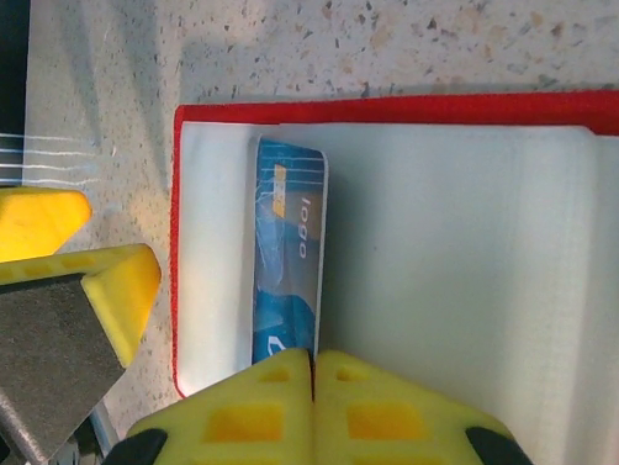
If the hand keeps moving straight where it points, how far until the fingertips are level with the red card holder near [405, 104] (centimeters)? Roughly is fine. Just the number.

2

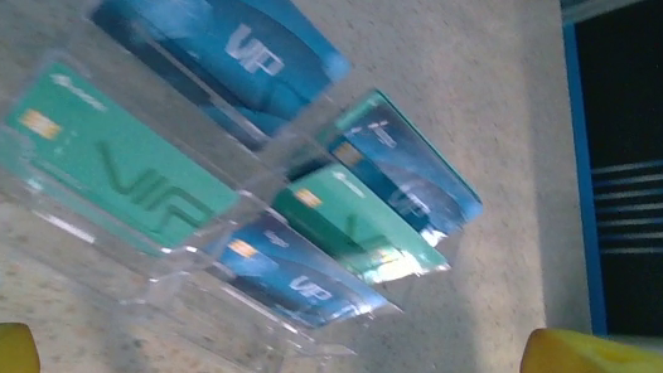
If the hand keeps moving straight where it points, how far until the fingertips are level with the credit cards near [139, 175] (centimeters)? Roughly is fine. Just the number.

10

